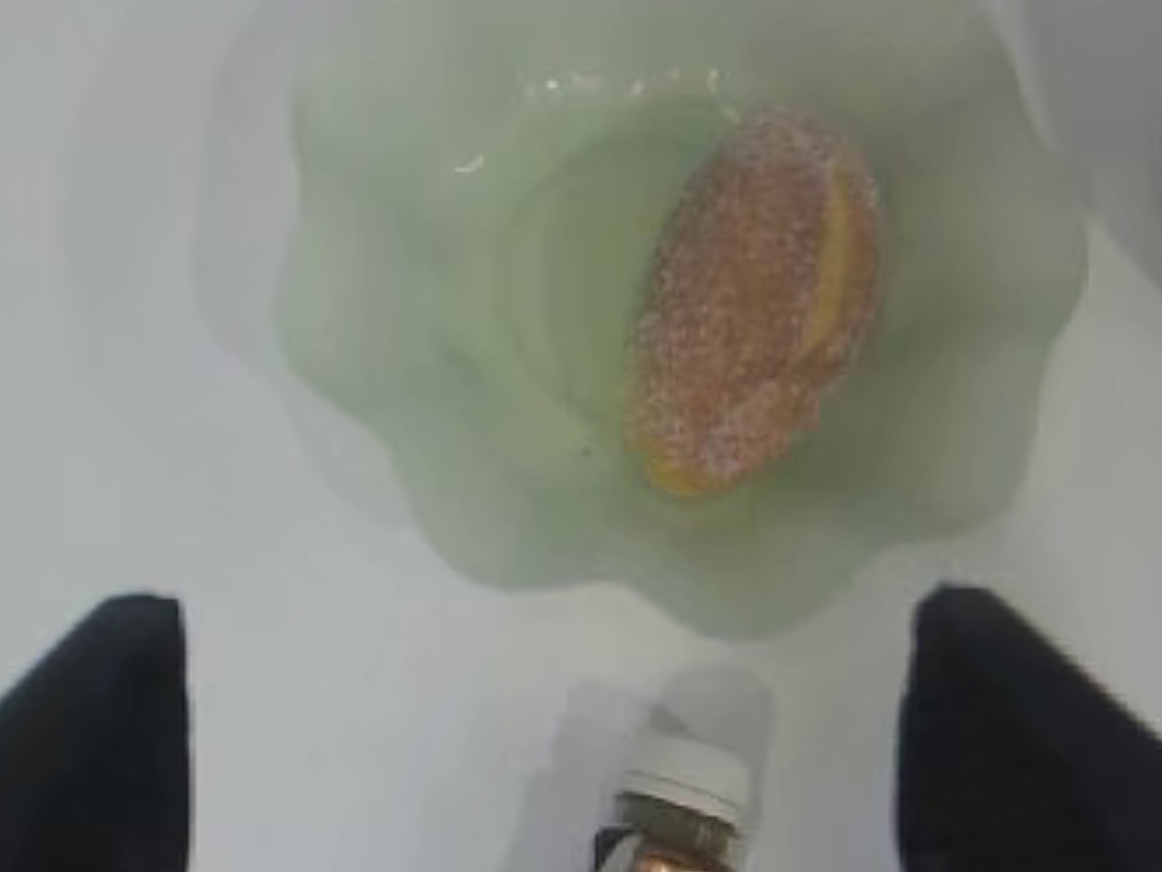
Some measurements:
[request] Would a sleeve tailored to the ruffled green plate seen at (505, 117) be too loose on the bread seen at (757, 316)?
[reply] Yes.
[request] A slot cut to match the width of the ruffled green plate seen at (505, 117) is used for the bread seen at (757, 316). Is the slot too wide or too narrow for it?
[reply] Too wide.
[request] A hand reaching in from which edge of the photo is less likely to knock the bread seen at (757, 316), left or right?
[reply] Left.
